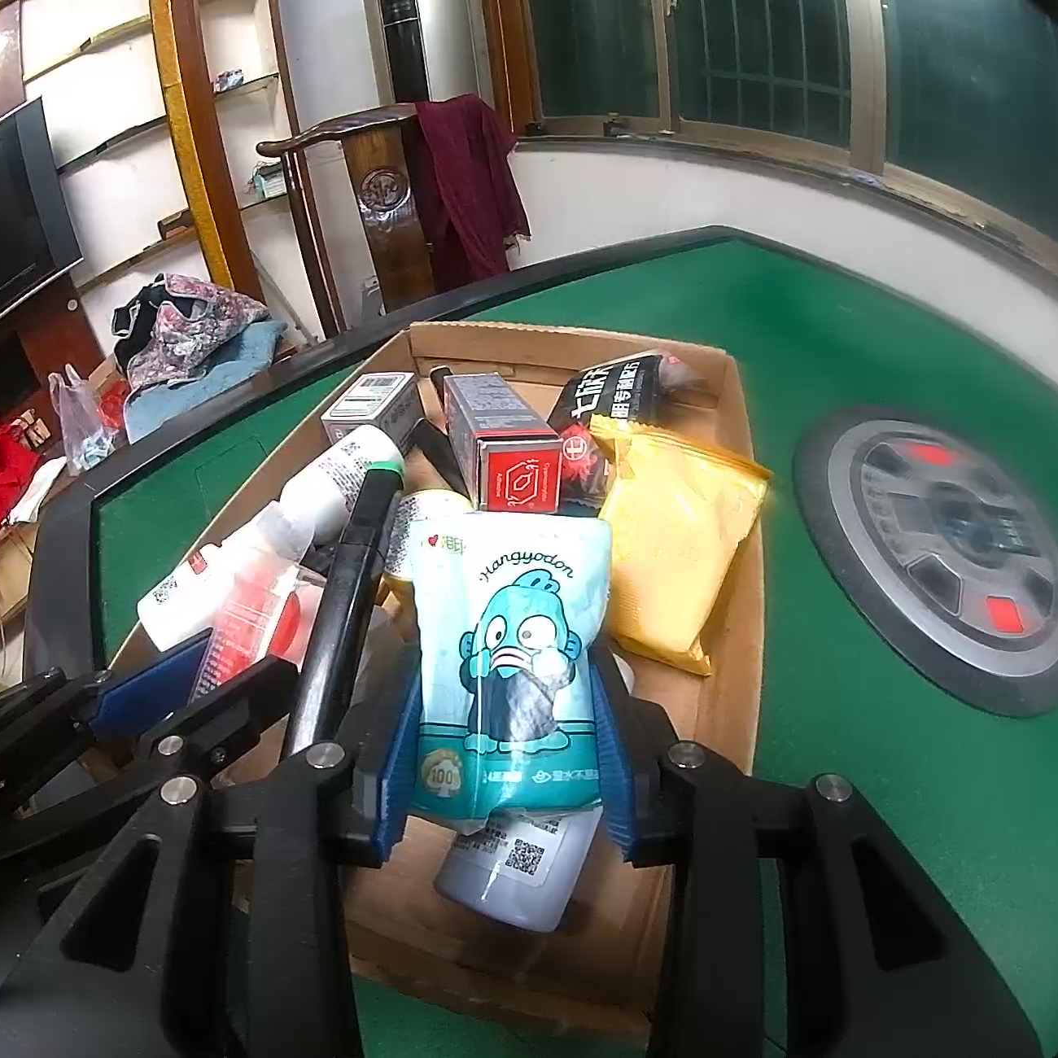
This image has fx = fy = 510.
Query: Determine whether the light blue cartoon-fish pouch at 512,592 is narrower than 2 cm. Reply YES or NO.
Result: NO
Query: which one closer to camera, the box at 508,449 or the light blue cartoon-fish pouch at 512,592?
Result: the light blue cartoon-fish pouch
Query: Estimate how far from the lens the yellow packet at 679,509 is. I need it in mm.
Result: 158 mm
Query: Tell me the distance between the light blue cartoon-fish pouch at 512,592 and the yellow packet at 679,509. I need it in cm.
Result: 7.6 cm
